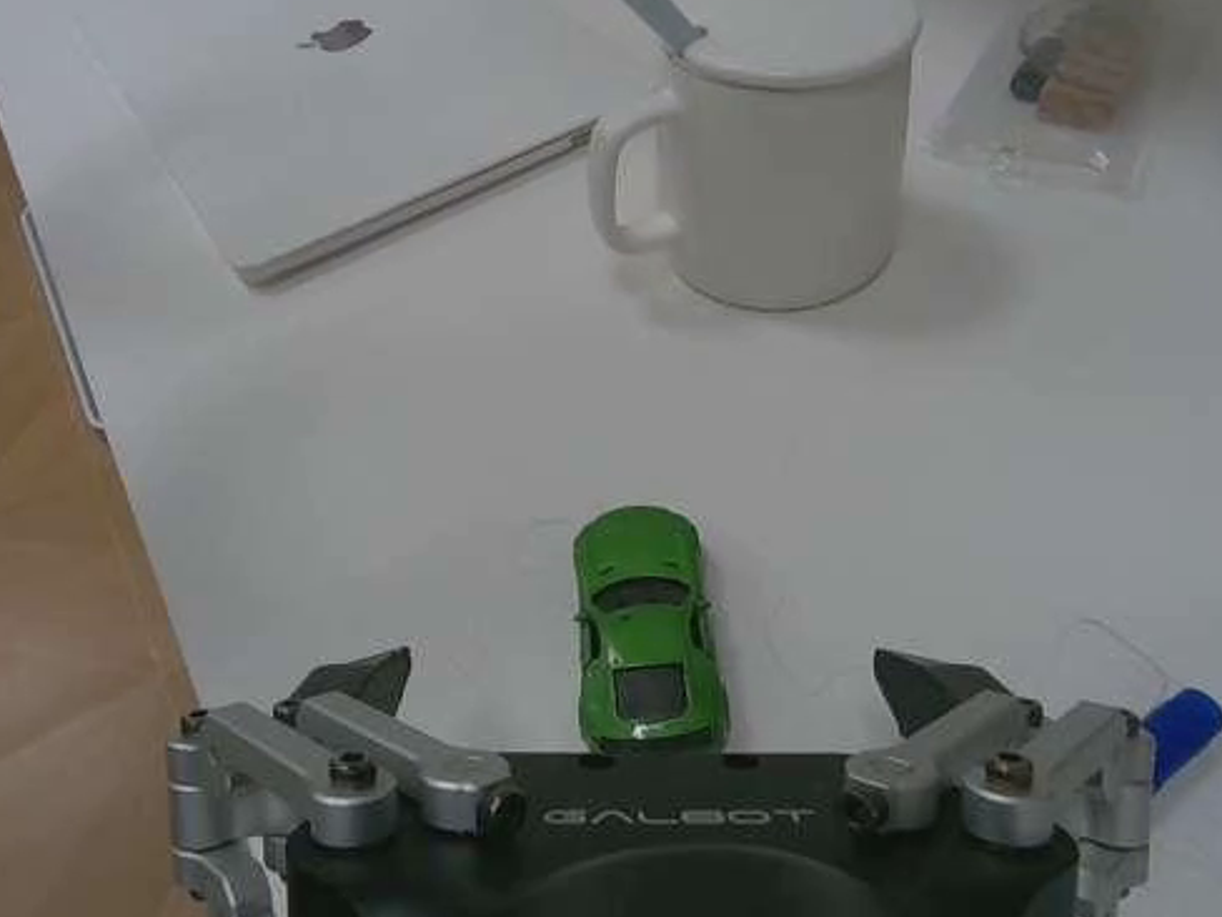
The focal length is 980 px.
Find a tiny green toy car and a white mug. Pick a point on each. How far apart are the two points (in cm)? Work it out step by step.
Tiny green toy car: at (639, 622), depth ≈ 26.3 cm
White mug: at (775, 136), depth ≈ 31.7 cm
Offset in the image plane ≈ 15.5 cm
Depth offset = 31.7 - 26.3 = 5.4 cm
Total distance = √(offset in the image plane² + depth offset²) = √(15.5² + 5.4²) = 16.4 cm
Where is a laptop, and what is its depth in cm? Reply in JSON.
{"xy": [346, 71], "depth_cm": 49.6}
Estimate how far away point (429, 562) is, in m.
0.313
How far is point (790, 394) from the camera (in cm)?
34.5
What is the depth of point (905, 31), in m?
0.312
